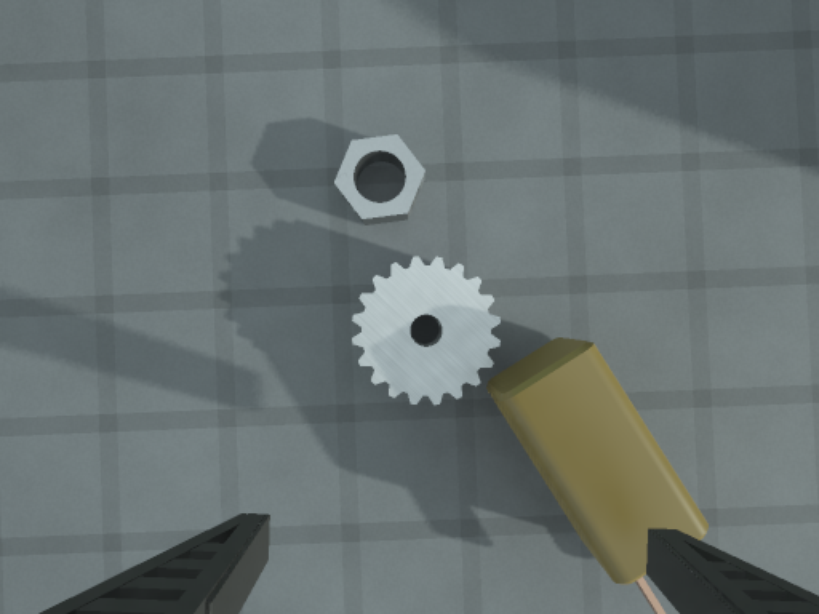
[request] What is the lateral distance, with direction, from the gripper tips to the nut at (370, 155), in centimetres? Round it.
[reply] Left 2 centimetres
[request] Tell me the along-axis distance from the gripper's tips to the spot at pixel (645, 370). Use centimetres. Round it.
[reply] 4 centimetres
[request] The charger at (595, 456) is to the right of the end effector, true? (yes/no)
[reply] Yes
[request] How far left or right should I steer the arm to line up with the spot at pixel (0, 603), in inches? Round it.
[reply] Left 4 inches
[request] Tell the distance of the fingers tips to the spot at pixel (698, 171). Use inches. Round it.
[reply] 4 inches
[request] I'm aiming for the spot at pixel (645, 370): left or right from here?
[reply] Right
